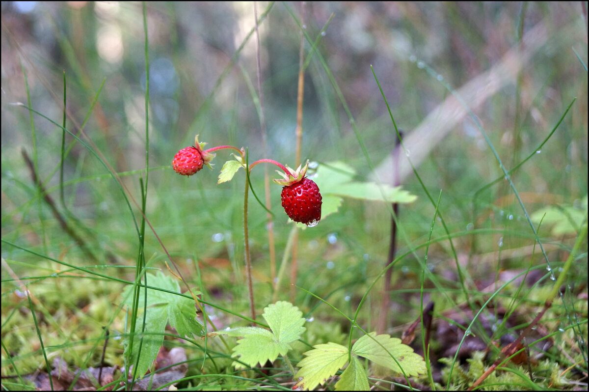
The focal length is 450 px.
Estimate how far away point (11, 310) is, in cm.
19.2
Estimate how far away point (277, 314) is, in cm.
13.0
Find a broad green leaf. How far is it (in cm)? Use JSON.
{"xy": [161, 317], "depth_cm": 13.6}
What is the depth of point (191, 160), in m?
0.126
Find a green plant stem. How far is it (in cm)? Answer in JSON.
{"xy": [248, 251], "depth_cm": 14.0}
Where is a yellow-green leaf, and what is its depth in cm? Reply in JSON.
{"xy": [392, 351], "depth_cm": 12.5}
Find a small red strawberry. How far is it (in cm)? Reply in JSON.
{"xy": [300, 196], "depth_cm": 12.5}
